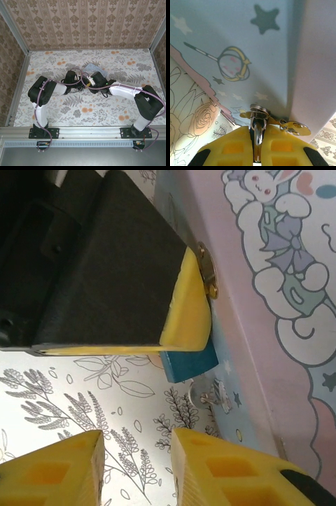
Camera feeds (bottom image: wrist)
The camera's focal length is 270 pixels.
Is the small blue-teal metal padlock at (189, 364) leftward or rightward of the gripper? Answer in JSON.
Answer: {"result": "right"}
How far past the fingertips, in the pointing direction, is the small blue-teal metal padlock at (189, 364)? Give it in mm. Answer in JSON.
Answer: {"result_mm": 29}
